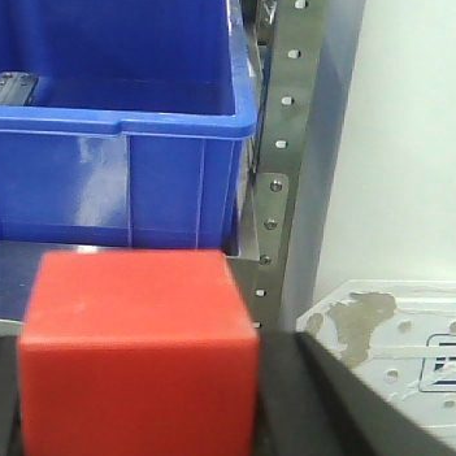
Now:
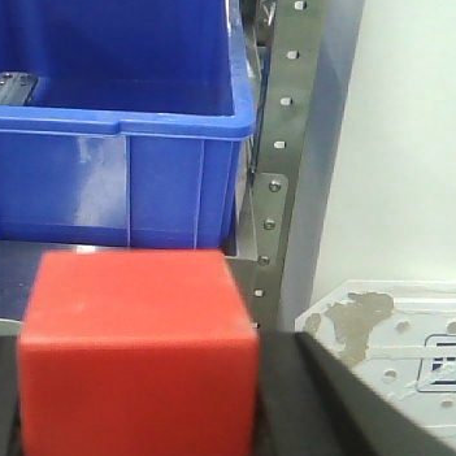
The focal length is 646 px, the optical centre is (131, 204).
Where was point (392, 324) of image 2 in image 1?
[395, 323]
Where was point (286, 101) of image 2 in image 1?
[287, 101]
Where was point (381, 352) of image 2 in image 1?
[383, 352]
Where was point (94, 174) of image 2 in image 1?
[95, 174]
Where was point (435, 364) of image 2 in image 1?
[438, 364]
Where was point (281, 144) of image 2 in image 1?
[282, 144]
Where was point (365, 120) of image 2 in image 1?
[367, 119]
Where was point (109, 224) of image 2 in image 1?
[110, 224]
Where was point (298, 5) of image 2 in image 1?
[299, 4]
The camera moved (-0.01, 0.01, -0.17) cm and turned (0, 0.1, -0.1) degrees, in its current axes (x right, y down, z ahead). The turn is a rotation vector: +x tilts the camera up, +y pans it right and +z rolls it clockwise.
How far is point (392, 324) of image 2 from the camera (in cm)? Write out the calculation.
Same point in image 1: (395, 323)
Lens distortion: small
Without the rotation = (395, 323) rotated by (0, -0.1, 0.1) degrees = (393, 323)
Disparity in x = 393 - 392 = 1 px, too small to triangulate
Estimated depth ≈ 87.1 cm
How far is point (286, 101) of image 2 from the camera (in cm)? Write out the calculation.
Same point in image 1: (287, 101)
Lens distortion: small
Without the rotation = (287, 101) rotated by (0, -0.1, 0.1) degrees = (286, 101)
Disparity in x = 286 - 286 = 0 px, too small to triangulate
Estimated depth ≈ 68.8 cm
